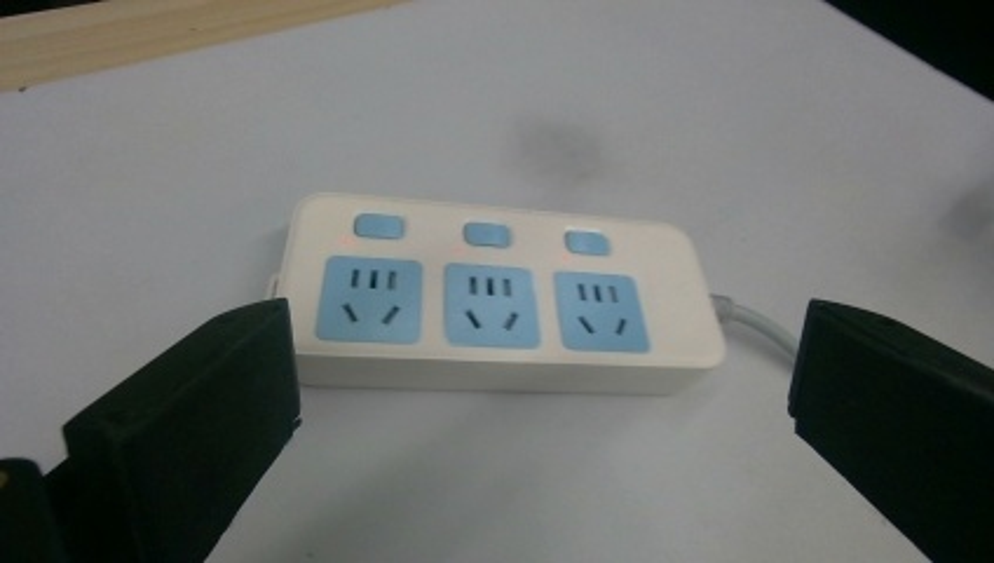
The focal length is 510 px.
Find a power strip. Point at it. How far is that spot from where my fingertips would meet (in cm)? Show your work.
Where the fingertips would meet: at (543, 310), depth ≈ 11.2 cm
Power strip: at (451, 296), depth ≈ 18.2 cm
Ahead = object depth - fingertip depth = 18.2 - 11.2 = 7.0 cm
Right of the fingertips ≈ -2.6 cm
Down from the fingertips ≈ -0.1 cm
Straight-line distance = √(ahead² + right² + down²) = √(7.0² + (-2.6)² + (-0.1)²) = 7.5 cm
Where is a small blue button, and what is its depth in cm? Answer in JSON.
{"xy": [378, 226], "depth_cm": 19.3}
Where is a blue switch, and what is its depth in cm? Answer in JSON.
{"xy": [589, 242], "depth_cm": 20.9}
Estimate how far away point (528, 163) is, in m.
0.273
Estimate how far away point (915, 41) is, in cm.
48.1
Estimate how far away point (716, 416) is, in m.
0.209
